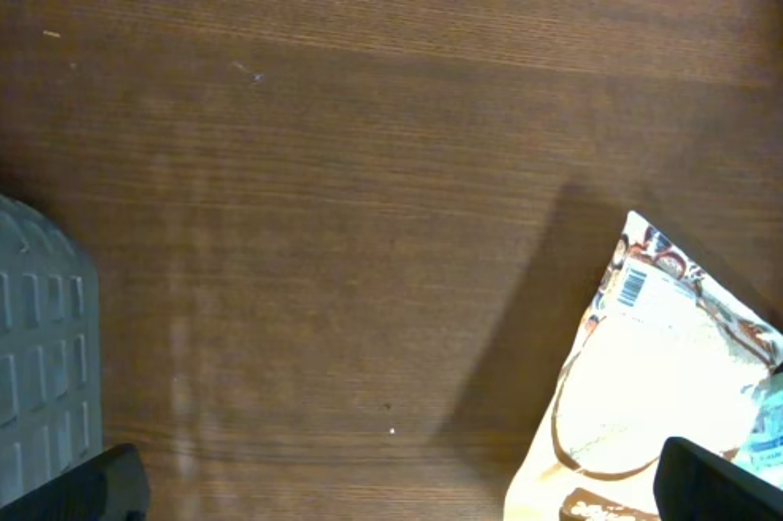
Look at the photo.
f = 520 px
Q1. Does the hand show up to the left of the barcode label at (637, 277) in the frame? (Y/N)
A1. Y.

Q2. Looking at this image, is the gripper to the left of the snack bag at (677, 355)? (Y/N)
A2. Y.

